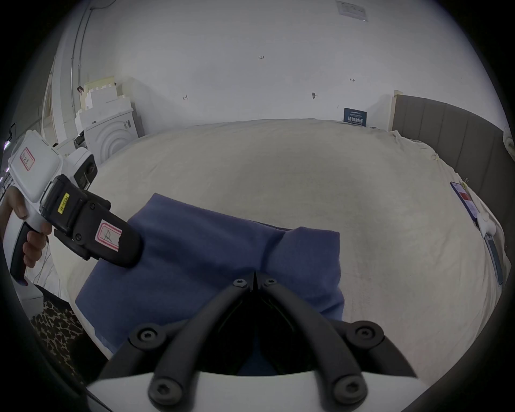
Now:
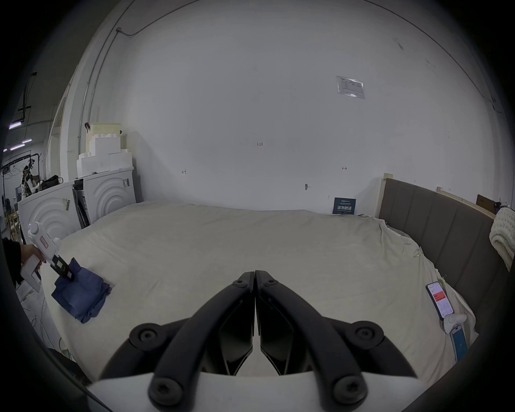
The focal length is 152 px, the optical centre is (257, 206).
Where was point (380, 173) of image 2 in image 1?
[390, 90]
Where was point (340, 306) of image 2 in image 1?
[364, 165]
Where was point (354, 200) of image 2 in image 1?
[365, 113]
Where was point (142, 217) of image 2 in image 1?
[146, 142]
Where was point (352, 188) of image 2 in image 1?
[362, 102]
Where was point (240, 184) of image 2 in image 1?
[244, 97]
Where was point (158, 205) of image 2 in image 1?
[161, 133]
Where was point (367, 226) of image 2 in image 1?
[380, 132]
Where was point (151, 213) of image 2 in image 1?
[154, 138]
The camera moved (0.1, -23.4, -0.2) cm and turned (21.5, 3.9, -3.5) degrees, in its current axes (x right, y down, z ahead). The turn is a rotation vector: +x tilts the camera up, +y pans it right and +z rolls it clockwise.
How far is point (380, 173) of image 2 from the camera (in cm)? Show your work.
In image 1: (390, 90)
Lens distortion: too large to triangulate
Estimated depth ≈ 89.6 cm
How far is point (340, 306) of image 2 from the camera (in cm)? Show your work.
In image 1: (364, 165)
Lens distortion: too large to triangulate
Estimated depth ≈ 31.3 cm
